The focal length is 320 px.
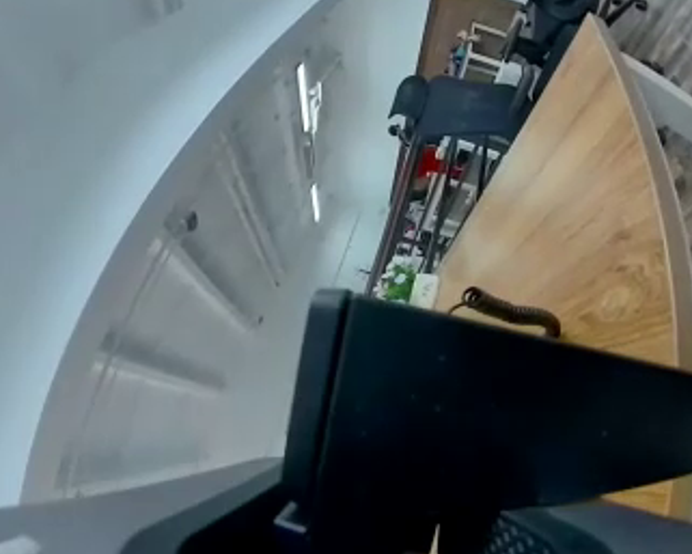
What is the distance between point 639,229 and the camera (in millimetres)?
188

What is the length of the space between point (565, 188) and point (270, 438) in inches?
261.04

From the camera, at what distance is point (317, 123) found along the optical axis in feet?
18.315

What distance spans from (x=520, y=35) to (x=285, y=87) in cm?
415.7

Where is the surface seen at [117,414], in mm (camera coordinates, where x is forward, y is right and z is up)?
(3500, -2936, -1679)

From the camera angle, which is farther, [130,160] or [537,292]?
[130,160]

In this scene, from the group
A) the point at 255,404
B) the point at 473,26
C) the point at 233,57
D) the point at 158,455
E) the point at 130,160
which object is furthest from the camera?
the point at 255,404

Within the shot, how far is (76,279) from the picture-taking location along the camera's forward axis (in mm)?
1294

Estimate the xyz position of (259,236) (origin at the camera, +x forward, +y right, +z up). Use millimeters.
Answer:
(5844, -1560, 749)

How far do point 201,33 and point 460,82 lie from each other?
6.713 feet

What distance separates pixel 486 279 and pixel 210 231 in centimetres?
465.8

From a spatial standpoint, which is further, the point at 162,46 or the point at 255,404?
the point at 255,404

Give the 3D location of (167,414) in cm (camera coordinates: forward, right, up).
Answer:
(451.1, -282.4, -208.8)

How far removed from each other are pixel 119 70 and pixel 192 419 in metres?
5.322

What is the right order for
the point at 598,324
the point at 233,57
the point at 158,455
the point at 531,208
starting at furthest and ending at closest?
the point at 158,455
the point at 233,57
the point at 531,208
the point at 598,324

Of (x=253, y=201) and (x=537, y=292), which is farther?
(x=253, y=201)

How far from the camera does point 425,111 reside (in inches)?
58.15

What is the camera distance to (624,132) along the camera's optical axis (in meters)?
0.225

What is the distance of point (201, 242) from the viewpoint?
4452mm

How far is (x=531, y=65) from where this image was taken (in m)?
1.331

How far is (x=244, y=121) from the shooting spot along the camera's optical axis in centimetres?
427.8

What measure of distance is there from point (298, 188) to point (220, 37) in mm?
4170

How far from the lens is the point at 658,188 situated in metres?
0.178
